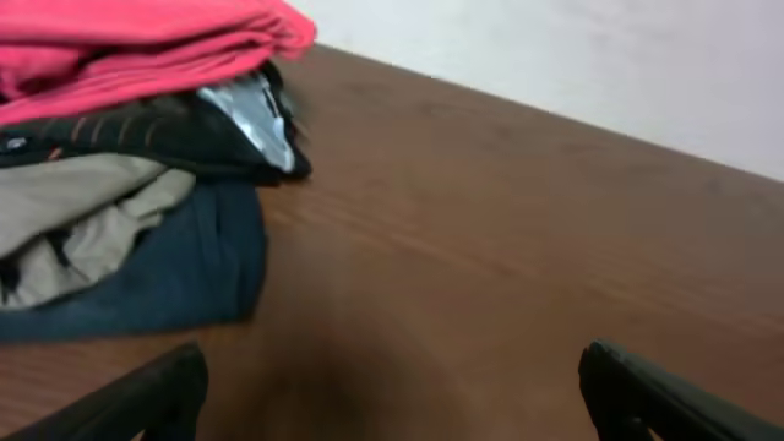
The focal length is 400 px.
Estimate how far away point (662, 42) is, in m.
0.514
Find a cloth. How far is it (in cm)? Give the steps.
Position in the image: (61, 263)
Edges: (83, 218), (112, 272)
Span in the image = √((112 - 83)² + (272 - 218)²) = 61 px
Physical span ≈ 3.1 cm
Distance = focal length × physical span / span in the image = 400 × 3.1 / 61 = 20.3 cm
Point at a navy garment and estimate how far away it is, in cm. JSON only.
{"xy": [186, 282], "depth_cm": 21.5}
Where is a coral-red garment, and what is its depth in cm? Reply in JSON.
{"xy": [96, 54], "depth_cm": 22.8}
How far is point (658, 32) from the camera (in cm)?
50.7
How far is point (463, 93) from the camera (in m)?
0.561
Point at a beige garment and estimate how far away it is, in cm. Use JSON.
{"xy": [61, 194], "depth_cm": 19.3}
